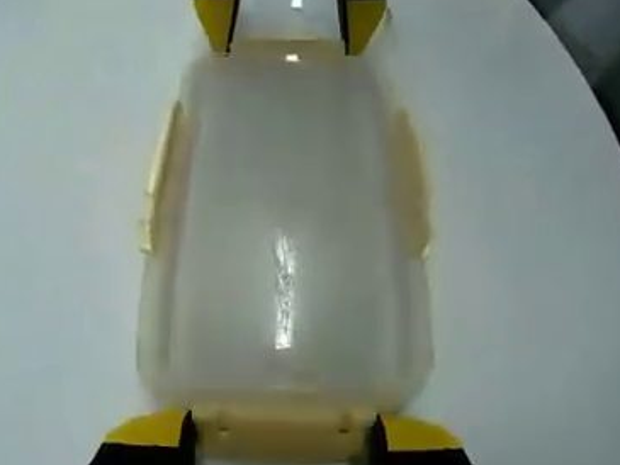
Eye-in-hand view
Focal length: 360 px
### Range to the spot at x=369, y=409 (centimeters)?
~11.2cm

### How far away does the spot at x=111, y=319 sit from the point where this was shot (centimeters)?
~12.8cm

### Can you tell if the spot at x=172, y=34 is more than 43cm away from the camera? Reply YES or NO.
NO

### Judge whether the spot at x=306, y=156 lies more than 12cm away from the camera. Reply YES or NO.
YES

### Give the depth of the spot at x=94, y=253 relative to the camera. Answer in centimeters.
~13.8cm

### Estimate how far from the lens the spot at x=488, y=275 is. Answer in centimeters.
~14.7cm

